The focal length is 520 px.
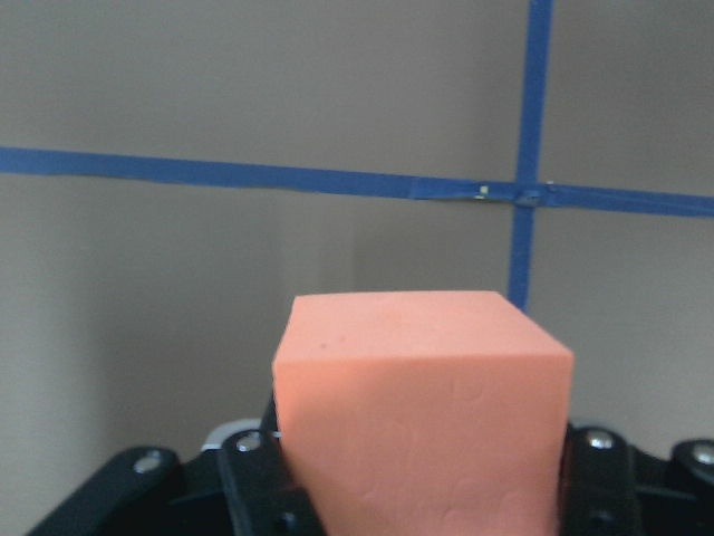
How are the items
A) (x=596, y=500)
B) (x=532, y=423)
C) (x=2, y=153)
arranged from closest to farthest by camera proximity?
1. (x=596, y=500)
2. (x=532, y=423)
3. (x=2, y=153)

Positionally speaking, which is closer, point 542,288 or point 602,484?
point 602,484

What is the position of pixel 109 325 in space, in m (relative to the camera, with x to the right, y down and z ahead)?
(-0.107, 0.025, 0.217)

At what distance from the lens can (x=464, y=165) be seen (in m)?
0.224

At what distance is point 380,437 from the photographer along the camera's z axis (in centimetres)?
11.3

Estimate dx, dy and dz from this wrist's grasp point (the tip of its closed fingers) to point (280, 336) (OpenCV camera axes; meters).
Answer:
(-0.048, -0.008, 0.066)

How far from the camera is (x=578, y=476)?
98 millimetres

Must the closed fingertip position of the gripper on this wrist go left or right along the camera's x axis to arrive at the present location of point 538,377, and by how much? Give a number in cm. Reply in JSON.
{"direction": "right", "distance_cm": 2.6}

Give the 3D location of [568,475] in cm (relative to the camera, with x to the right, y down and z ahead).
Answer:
(3.8, 3.9, 9.7)

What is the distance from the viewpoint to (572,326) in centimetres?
24.0

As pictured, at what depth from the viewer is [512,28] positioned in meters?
0.220

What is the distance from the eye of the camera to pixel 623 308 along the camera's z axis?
241mm

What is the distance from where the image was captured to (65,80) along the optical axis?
20.3cm

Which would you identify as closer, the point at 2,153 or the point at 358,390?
the point at 358,390

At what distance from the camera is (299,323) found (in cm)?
13.5

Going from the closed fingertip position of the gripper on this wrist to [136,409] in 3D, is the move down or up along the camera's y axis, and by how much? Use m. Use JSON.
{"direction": "down", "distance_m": 0.022}

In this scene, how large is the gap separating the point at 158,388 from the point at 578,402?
190 millimetres

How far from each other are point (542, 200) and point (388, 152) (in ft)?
0.235

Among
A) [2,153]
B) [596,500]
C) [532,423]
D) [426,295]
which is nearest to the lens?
[596,500]

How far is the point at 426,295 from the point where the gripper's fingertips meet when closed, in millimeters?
33

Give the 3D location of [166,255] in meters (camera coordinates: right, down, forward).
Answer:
(-0.083, -0.005, 0.216)

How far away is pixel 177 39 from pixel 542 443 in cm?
19.4

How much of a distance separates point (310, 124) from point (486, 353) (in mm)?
137

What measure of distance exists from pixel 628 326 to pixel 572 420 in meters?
0.051

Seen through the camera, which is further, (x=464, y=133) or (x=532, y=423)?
(x=464, y=133)

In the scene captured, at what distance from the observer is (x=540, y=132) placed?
226 millimetres

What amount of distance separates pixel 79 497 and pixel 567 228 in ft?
0.681
